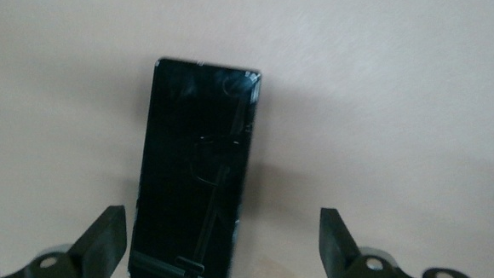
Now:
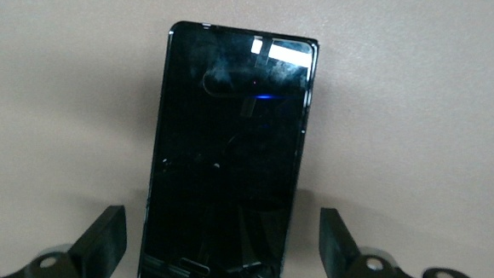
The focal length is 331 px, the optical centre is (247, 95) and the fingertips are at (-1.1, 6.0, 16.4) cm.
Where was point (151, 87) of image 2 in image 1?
[142, 88]
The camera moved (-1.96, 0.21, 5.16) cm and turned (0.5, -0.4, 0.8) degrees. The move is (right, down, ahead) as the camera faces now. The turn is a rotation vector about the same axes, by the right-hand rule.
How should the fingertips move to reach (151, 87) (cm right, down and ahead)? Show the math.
Same point in image 1: (142, 88)
Lens distortion: small
Corrected for the turn = (142, 88) rotated by (-0.5, 0.4, -0.8) degrees = (144, 92)
Shift in x = 144 - 151 = -7 px, too small to triangulate
Depth by eye: about 16.9 cm
Right of the camera = (x - centre x) * depth / focal length = (151 - 247) * 16.9 / 331 = -4.9 cm
Down from the camera = (y - centre y) * depth / focal length = (87 - 95) * 16.9 / 331 = -0.4 cm
From the fingertips = (right, down, depth) - fingertips = (-4.9, -0.4, 16.9) - (-1.1, 6.0, 16.4) = (-3.8, -6.4, 0.5) cm
Would the fingertips close on that exact spot? no
